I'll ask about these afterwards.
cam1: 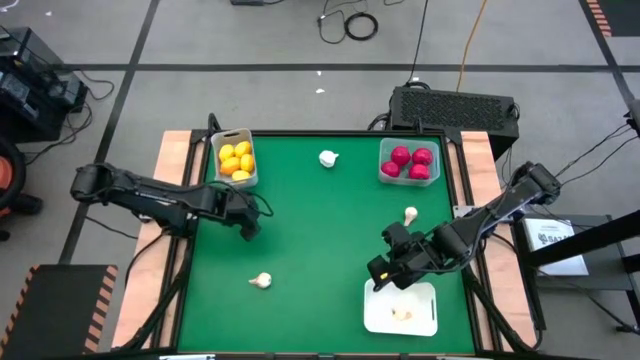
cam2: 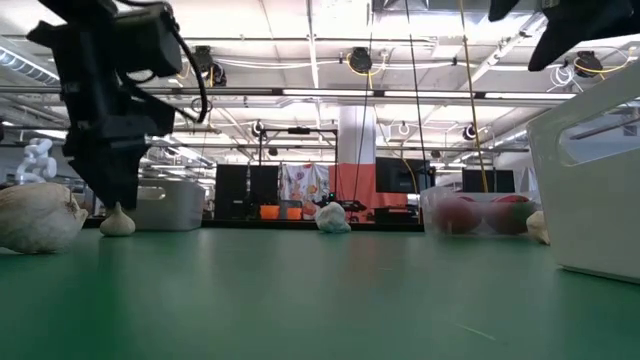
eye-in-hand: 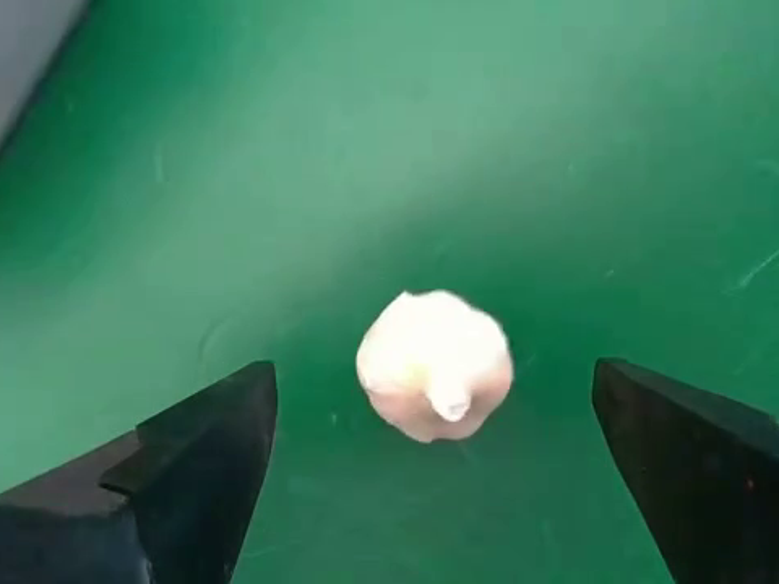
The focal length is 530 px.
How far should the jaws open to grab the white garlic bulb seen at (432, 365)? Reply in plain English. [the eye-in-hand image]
Best guess: 36 mm.
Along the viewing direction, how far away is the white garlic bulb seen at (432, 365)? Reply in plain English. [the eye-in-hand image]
Around 121 mm.
